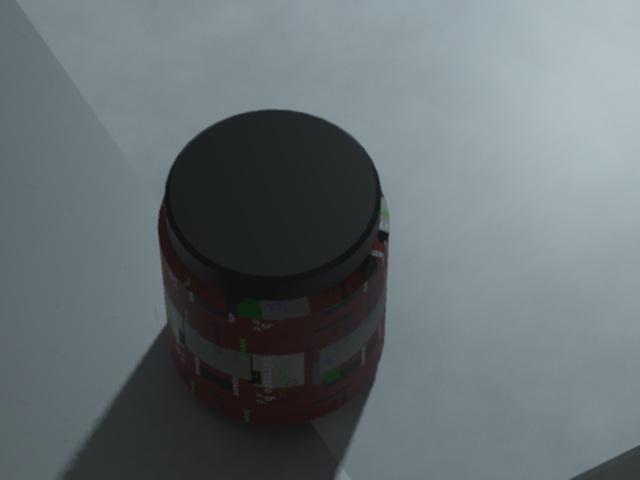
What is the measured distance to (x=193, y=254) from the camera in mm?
806

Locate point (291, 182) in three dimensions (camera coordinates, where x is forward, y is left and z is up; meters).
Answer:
(0.823, 0.010, 0.021)

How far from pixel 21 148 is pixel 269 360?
0.186 m

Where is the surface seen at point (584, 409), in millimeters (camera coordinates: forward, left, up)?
(885, -105, -67)

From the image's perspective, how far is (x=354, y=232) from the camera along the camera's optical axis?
31.89 inches

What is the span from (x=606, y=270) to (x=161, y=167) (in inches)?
7.63

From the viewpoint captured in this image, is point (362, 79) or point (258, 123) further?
point (362, 79)

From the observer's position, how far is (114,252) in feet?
3.046

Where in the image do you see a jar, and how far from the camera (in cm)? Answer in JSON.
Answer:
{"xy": [274, 266], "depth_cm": 80.1}

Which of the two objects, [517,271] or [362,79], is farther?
[362,79]

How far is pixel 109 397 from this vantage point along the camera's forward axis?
88.8cm

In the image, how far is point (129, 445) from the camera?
2.872 feet

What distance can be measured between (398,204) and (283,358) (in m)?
0.133

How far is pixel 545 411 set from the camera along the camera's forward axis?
0.885m

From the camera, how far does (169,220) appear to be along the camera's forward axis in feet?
2.674

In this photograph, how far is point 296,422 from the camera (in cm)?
87.3

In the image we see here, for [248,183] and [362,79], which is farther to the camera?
[362,79]

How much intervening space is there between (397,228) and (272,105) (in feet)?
0.278
